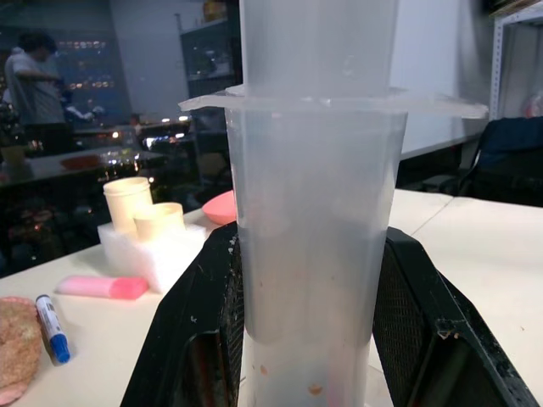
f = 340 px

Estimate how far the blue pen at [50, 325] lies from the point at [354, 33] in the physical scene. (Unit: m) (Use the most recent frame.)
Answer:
0.394
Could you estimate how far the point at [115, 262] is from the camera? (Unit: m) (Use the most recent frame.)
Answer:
0.442
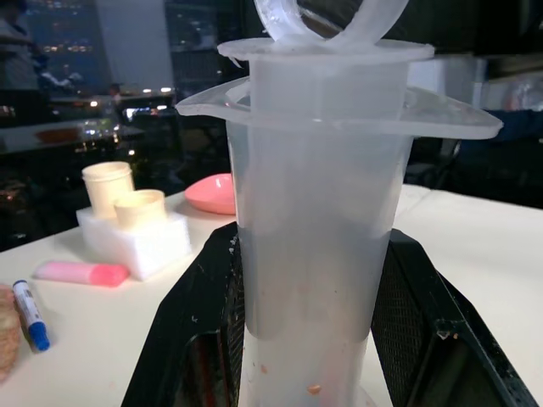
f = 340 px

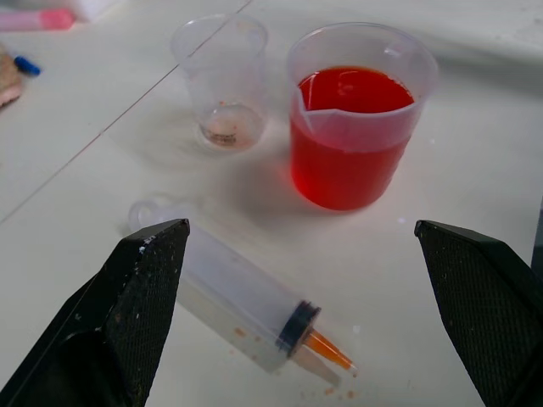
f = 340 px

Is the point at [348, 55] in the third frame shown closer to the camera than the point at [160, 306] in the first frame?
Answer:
No.
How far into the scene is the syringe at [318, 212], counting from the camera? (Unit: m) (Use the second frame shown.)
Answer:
0.065
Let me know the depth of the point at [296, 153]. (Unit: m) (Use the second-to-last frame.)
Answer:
0.062
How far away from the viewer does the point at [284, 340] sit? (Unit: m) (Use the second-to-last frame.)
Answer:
0.080
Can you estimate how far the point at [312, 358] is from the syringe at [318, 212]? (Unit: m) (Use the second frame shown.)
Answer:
0.039
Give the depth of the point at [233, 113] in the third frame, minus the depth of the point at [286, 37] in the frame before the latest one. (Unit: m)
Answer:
0.234
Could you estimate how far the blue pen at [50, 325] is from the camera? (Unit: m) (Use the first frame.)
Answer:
0.336
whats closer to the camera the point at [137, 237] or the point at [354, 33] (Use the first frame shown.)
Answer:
point at [354, 33]
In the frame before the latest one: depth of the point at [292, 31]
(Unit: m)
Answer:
0.066
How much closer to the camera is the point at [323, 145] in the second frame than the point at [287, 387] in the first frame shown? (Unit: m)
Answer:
0.024
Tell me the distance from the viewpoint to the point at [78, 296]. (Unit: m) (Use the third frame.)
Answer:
0.062
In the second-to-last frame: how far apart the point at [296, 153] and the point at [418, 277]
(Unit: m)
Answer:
0.035
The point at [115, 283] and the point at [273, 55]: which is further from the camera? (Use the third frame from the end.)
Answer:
point at [115, 283]
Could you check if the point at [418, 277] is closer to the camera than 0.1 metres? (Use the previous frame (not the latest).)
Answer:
Yes.
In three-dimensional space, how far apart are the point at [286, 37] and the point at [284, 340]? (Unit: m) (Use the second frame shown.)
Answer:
0.067
